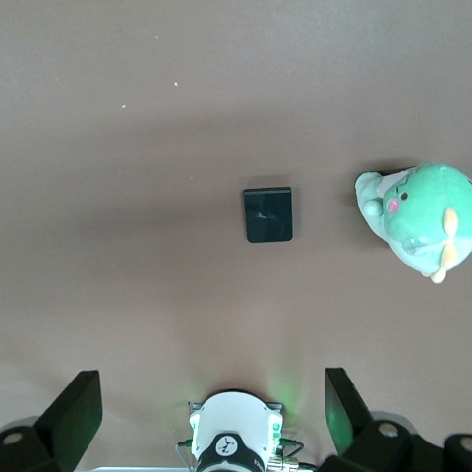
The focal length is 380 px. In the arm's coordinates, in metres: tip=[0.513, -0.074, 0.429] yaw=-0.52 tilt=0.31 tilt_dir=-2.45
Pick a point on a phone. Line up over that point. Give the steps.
Phone: pixel (268, 213)
Where the gripper would land: (260, 162)
Error right in the image ≈ 0.015 m
Error up in the image ≈ -0.074 m
Image right, in the arm's axes = (cos(yaw), sin(yaw)) = (cos(-0.52), sin(-0.52)) = (0.868, -0.497)
Image up, in the arm's axes = (-sin(yaw), cos(yaw)) = (0.497, 0.868)
Move = error right × image right + error up × image up = 0.015 × (0.868, -0.497) + (-0.074) × (0.497, 0.868) = (-0.024, -0.072) m
New position = tip + move = (0.513, -0.074) + (-0.024, -0.072) = (0.489, -0.146) m
Length of the move = √((-0.024)² + (-0.072)²) = 0.076 m
Lined up to begin with (within 0.02 m)? 0.076 ≥ 0.02, so no
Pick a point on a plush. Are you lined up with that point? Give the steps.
Plush: pixel (426, 217)
Where the gripper would land: (260, 162)
Error right in the image ≈ 0.182 m
Error up in the image ≈ -0.019 m
Image right, in the arm's axes = (cos(yaw), sin(yaw)) = (cos(-0.52), sin(-0.52)) = (0.868, -0.497)
Image up, in the arm's axes = (-sin(yaw), cos(yaw)) = (0.497, 0.868)
Move = error right × image right + error up × image up = 0.182 × (0.868, -0.497) + (-0.019) × (0.497, 0.868) = (0.149, -0.107) m
New position = tip + move = (0.513, -0.074) + (0.149, -0.107) = (0.662, -0.181) m
Length of the move = √(0.149² + (-0.107)²) = 0.183 m
Lined up (within 0.02 m)? 0.183 ≥ 0.02, so no
